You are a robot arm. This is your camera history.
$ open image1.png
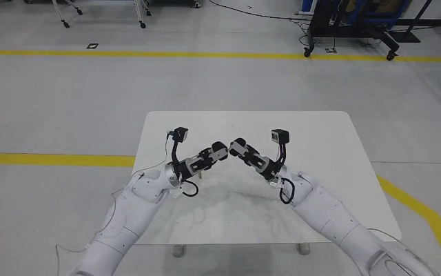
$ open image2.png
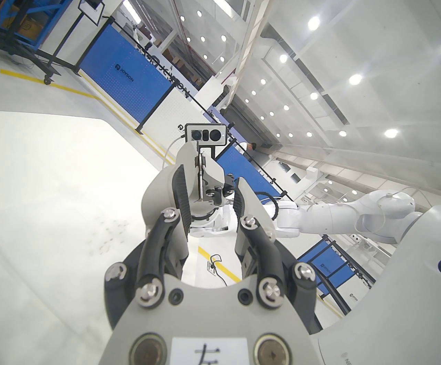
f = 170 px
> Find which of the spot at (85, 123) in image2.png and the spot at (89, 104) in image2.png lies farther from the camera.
spot at (89, 104) in image2.png
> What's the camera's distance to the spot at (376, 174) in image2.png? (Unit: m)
4.66
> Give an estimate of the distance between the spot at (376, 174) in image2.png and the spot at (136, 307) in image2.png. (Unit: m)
6.45
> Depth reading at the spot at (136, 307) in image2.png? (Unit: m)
0.05
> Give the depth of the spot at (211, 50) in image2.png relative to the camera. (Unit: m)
6.12
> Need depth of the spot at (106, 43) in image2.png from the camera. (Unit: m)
2.44
